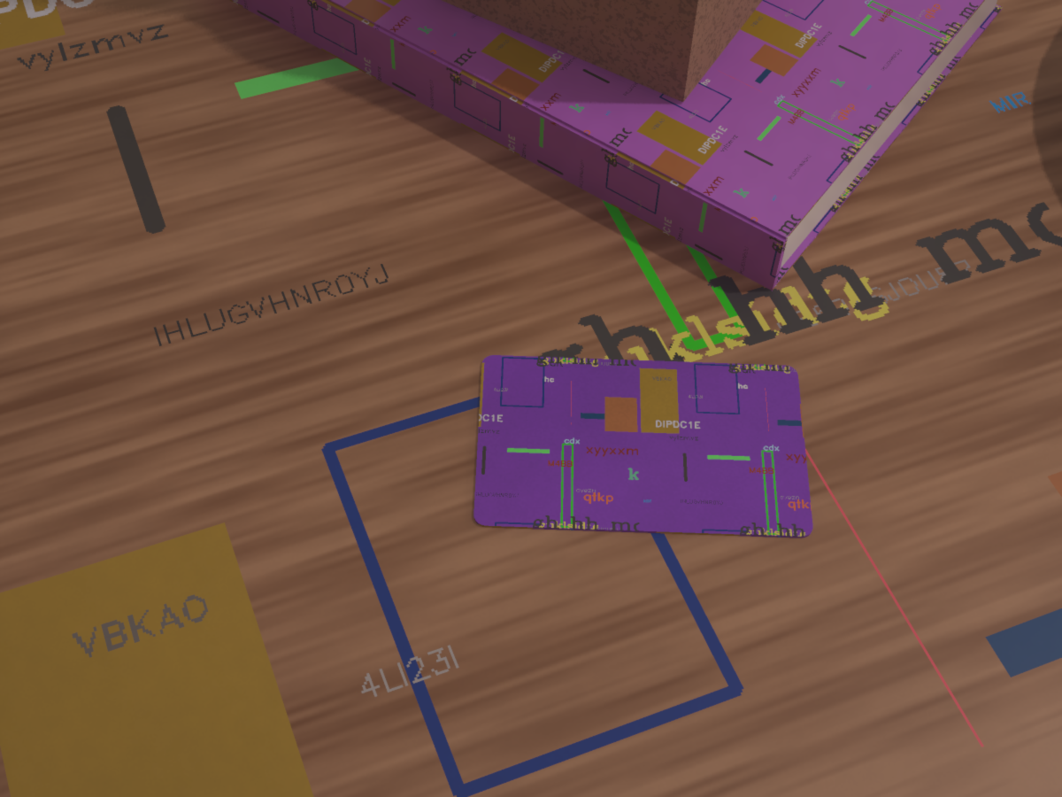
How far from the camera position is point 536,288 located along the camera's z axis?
429 millimetres

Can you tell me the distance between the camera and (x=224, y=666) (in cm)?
35.8

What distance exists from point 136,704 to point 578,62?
8.83 inches

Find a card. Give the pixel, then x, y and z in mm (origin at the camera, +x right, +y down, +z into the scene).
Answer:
[642,447], at (29, 13, 397)

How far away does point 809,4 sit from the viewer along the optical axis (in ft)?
1.541

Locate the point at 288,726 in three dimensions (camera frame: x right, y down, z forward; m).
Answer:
(-0.056, 0.076, 0.350)

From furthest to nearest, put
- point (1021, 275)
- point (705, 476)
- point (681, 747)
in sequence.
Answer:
1. point (1021, 275)
2. point (705, 476)
3. point (681, 747)

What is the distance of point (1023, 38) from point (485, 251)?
0.199m

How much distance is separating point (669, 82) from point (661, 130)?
1.5cm

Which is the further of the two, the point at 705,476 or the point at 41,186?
the point at 41,186

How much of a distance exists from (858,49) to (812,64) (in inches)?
0.64

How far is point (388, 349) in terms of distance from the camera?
414mm

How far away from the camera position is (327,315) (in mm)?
421

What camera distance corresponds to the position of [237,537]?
379 millimetres

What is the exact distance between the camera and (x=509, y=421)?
401mm

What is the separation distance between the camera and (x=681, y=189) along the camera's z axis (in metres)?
0.424

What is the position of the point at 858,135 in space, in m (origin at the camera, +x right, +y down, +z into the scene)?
(0.094, -0.076, 0.437)

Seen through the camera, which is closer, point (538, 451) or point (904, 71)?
point (538, 451)
